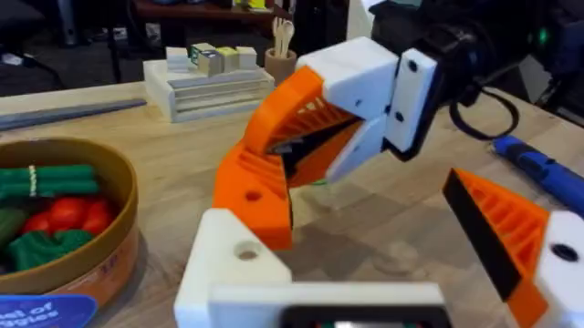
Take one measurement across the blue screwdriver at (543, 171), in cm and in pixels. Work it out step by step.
Physical size ≈ 4.3 cm
Edges: (536, 181), (554, 159)
Apparent size = √((554 − 536)² + (181 − 159)²) = 28 px
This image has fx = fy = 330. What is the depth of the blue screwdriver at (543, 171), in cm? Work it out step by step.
Depth = focal length × physical size ÷ apparent size = 330 × 4.3 ÷ 28 = 50.7 cm
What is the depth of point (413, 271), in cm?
35.7
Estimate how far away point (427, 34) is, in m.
0.189
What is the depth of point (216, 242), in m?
0.158
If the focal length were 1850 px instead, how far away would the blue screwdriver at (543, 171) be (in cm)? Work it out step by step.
Depth = focal length × physical size ÷ apparent size = 1850 × 4.3 ÷ 28 = 284.1 cm
